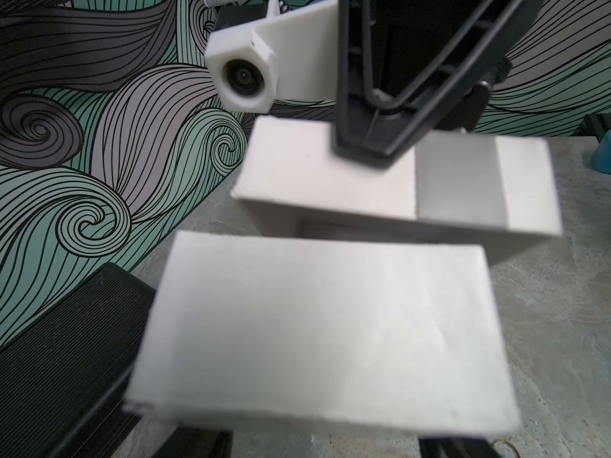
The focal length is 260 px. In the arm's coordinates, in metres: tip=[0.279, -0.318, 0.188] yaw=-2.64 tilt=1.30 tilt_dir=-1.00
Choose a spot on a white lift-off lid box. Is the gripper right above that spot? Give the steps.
White lift-off lid box: pixel (466, 189)
Where the gripper would land: (325, 378)
Offset right in the image: about 0.050 m
Offset up in the image: about 0.020 m
Image right, in the arm's axes = (cos(yaw), sin(yaw)) = (cos(-2.64), sin(-2.64)) = (-0.877, -0.481)
Image up, in the arm's axes = (-sin(yaw), cos(yaw)) = (0.481, -0.877)
Move = offset right * image right + offset up * image up = 0.050 * (-0.877, -0.481) + 0.020 * (0.481, -0.877) = (-0.034, -0.042) m
Goal = tip + move = (0.279, -0.318) + (-0.034, -0.042) = (0.245, -0.360) m
Distance to move = sqrt((-0.034)^2 + (-0.042)^2) = 0.054 m
Lined up (within 0.02 m)? 0.054 >= 0.02, so no
